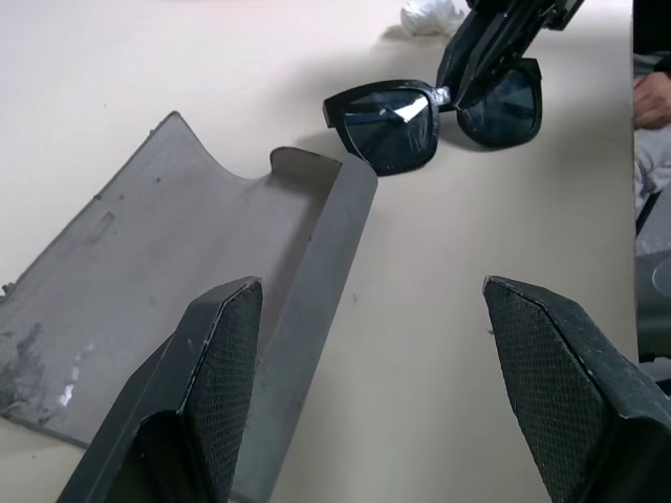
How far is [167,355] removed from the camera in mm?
66

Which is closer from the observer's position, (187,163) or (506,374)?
(506,374)

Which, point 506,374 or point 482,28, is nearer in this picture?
point 506,374

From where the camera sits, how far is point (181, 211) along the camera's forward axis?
0.22 m

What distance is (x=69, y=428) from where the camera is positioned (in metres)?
0.15

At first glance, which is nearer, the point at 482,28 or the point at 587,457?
the point at 587,457

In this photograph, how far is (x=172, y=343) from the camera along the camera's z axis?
6.8 cm

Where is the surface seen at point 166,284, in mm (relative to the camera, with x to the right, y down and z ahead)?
(-81, 14, 194)

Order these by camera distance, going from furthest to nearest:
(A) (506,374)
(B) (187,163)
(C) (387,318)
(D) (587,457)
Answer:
(B) (187,163)
(C) (387,318)
(A) (506,374)
(D) (587,457)

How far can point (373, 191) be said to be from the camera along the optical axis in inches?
8.10

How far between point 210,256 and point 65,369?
78 mm

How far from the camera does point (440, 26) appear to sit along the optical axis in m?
0.34

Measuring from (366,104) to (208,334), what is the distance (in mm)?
201

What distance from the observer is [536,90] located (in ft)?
0.82

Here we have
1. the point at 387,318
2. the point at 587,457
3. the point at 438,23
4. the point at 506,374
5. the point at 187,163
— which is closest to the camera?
the point at 587,457

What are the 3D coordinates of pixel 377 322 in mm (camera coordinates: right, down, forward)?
(18, 29, 178)

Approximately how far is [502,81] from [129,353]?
0.25 meters

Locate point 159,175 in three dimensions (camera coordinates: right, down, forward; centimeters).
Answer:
(-9.8, -4.4, 22.5)

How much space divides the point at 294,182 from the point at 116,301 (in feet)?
0.35

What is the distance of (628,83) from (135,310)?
1.160 feet

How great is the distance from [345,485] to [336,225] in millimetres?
99

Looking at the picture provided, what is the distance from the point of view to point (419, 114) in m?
0.24

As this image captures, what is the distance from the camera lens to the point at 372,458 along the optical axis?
14.0cm
